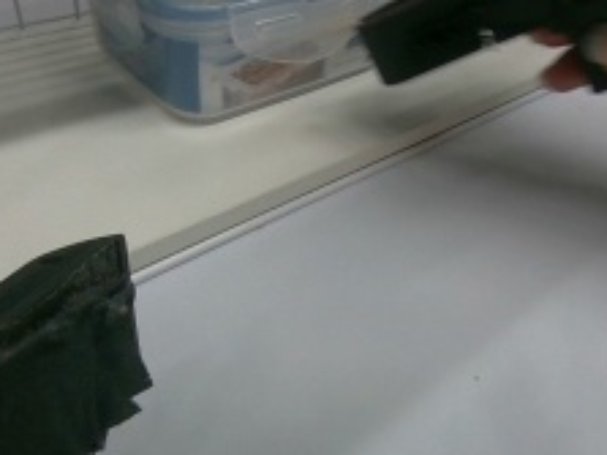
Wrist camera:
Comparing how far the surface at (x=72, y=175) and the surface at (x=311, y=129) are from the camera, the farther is the surface at (x=311, y=129).
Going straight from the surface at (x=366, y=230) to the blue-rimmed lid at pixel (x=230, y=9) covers 0.09 m.
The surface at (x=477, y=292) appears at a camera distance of 0.21 m.
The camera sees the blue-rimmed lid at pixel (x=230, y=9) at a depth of 0.21 m.
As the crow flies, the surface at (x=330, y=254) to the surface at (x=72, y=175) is 0.10 m.
